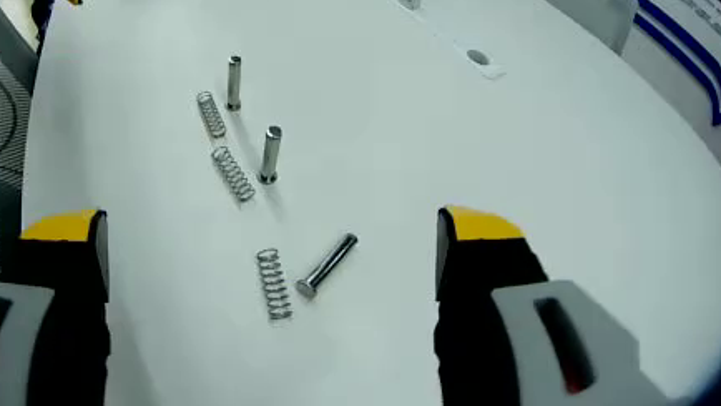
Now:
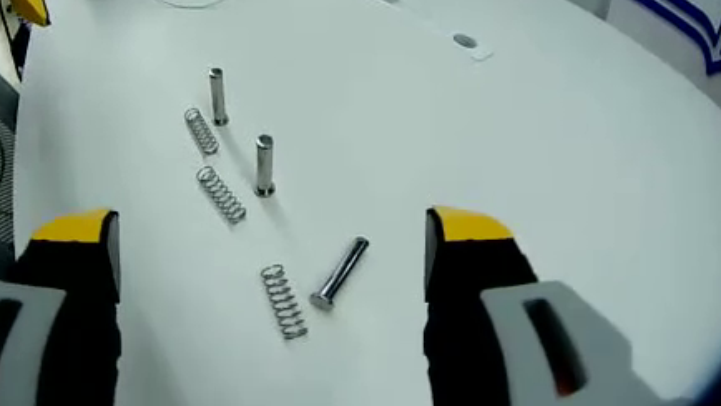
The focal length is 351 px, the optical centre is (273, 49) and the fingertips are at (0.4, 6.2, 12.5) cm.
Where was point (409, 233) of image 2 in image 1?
[406, 234]
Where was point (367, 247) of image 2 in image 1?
[356, 243]
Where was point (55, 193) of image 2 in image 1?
[67, 163]
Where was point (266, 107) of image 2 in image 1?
[278, 97]
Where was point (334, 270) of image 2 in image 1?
[322, 261]
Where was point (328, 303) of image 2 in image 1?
[312, 291]
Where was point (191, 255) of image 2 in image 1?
[194, 230]
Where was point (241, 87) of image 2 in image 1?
[256, 74]
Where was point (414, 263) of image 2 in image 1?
[420, 261]
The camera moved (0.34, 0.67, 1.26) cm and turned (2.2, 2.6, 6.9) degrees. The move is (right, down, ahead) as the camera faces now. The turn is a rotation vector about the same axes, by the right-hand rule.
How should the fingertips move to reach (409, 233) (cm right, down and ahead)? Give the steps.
Same point in image 1: (406, 234)
Lens distortion: too large to triangulate
Depth by eye ≈ 22.5 cm
Right of the camera ≈ 10.3 cm
Down from the camera ≈ 13.9 cm
From the fingertips = (right, down, depth) - fingertips = (10.3, 13.9, 22.5) - (0.4, 6.2, 12.5) = (9.9, 7.7, 10.0) cm
Between the fingers? no
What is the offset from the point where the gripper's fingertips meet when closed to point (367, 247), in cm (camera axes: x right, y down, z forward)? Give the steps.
Same point in image 1: (356, 243)
Lens distortion: too large to triangulate
Depth by eye ≈ 21.8 cm
Right of the camera ≈ 6.8 cm
Down from the camera ≈ 14.3 cm
From the fingertips = (right, down, depth) - fingertips = (6.8, 14.3, 21.8) - (0.4, 6.2, 12.5) = (6.4, 8.1, 9.3) cm
Between the fingers? no
